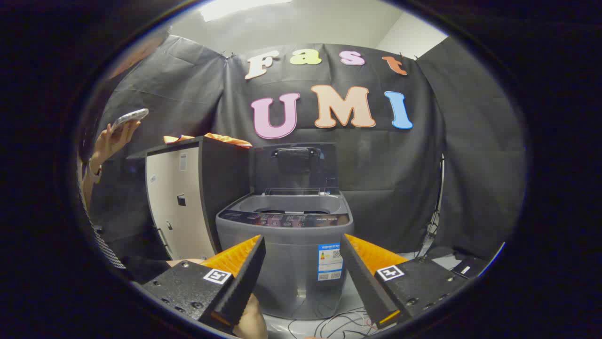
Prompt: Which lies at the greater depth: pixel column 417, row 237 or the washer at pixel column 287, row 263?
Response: Pixel column 417, row 237 sits farther back.

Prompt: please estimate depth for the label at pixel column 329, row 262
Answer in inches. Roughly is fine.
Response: About 11 inches from the camera.

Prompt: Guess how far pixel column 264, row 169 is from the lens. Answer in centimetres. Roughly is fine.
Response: 61 centimetres from the camera.

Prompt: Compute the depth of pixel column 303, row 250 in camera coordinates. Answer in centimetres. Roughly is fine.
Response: Roughly 28 centimetres.

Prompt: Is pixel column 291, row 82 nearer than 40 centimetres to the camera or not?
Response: no

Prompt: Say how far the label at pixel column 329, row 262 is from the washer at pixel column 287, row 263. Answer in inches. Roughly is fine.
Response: roughly 4 inches

